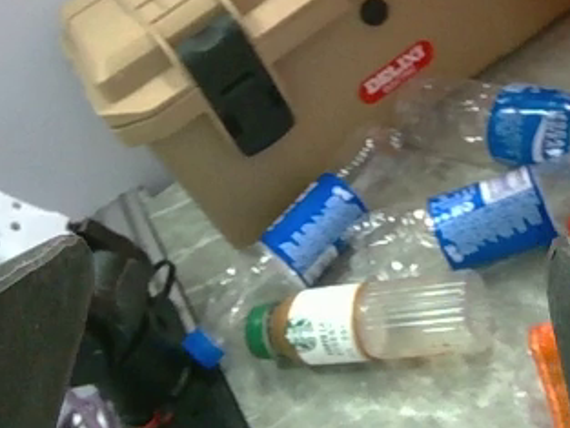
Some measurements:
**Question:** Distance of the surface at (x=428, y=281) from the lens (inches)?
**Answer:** 19.9 in

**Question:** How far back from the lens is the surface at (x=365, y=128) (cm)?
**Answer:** 64.6 cm

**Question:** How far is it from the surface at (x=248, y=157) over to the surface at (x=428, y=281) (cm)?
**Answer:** 19.0 cm

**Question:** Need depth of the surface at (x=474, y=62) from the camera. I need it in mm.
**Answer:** 702 mm

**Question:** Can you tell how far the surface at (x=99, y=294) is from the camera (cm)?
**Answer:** 51.8 cm

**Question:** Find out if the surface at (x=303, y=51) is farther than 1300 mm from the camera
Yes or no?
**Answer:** no

